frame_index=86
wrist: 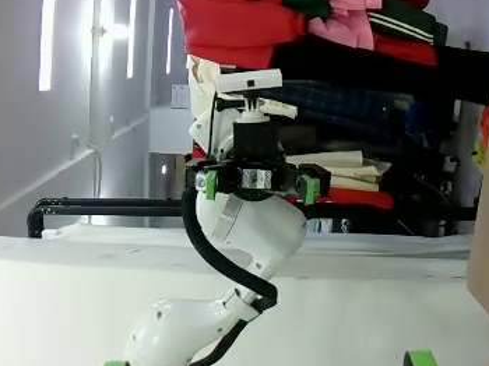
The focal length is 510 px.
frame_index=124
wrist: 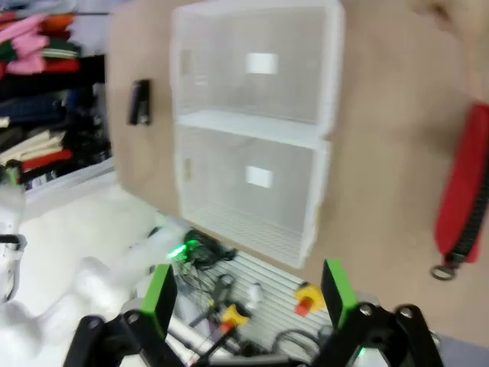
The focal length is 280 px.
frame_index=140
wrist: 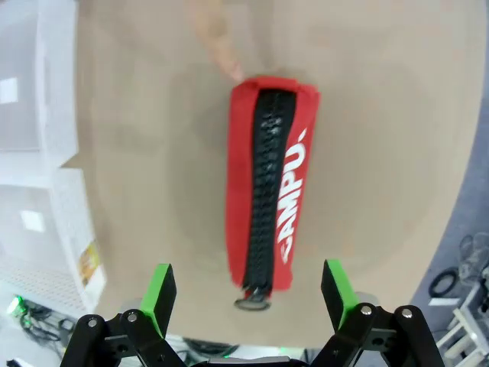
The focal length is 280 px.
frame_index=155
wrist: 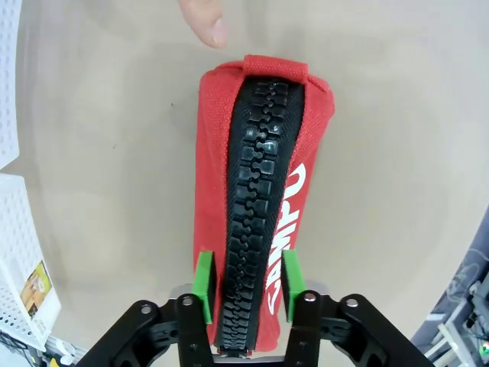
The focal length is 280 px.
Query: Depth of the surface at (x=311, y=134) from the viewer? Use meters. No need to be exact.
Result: 0.1 m
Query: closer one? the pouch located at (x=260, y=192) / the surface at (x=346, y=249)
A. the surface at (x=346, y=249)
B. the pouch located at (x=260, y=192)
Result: B
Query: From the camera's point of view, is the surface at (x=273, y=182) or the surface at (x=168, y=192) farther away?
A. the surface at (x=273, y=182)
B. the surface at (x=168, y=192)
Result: B
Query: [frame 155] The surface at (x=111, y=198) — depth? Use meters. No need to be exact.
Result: 0.2 m
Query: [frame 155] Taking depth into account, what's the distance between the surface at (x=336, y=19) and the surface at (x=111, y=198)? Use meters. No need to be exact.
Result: 0.2 m
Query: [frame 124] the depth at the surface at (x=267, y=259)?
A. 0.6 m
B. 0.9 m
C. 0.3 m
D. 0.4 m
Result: A
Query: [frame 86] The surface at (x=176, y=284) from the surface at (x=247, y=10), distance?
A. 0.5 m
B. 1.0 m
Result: B
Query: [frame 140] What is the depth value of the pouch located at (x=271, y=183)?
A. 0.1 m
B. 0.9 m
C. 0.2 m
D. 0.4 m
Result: C
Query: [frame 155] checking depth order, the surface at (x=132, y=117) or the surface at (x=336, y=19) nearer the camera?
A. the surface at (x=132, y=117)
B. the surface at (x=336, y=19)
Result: B
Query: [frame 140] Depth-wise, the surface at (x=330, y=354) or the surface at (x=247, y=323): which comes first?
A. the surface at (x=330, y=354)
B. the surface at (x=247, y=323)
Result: A
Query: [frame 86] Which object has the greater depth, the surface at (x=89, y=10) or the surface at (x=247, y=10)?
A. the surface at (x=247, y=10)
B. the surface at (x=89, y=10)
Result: B
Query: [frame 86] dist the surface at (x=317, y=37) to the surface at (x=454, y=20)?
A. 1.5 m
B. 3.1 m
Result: A
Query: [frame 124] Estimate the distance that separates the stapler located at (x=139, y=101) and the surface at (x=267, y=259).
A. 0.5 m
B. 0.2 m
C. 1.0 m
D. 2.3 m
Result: A
